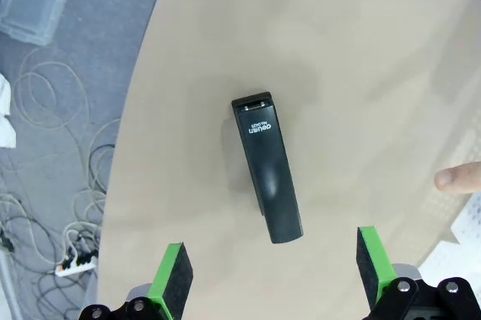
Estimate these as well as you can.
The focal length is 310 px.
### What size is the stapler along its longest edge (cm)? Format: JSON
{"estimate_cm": 11.8}

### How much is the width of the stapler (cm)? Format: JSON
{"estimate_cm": 2.8}

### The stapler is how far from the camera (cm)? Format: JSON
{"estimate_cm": 22.0}

